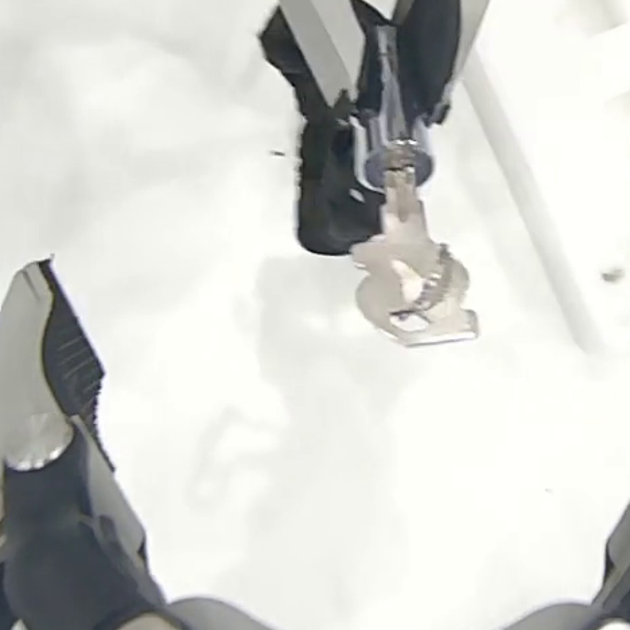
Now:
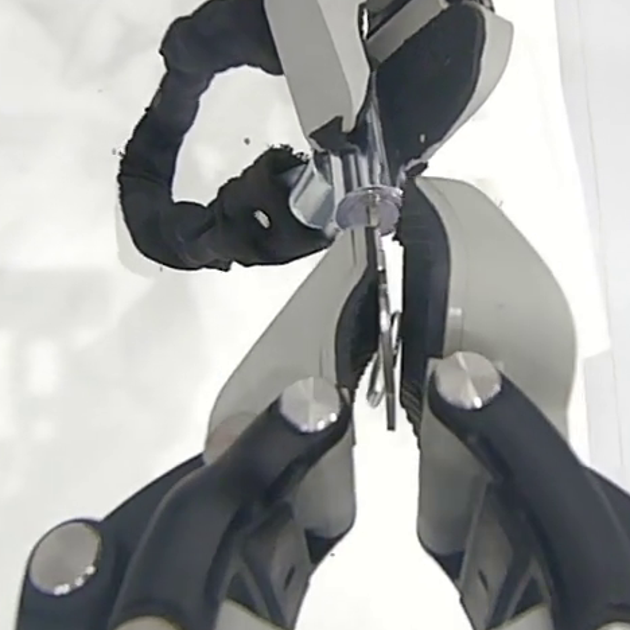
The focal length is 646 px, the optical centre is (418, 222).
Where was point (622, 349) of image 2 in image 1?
out of view
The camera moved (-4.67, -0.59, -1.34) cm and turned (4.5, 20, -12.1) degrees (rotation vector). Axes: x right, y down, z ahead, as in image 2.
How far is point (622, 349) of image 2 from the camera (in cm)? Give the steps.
In image 1: out of view, so can't triangulate
Depth by eye ≈ 146.4 cm
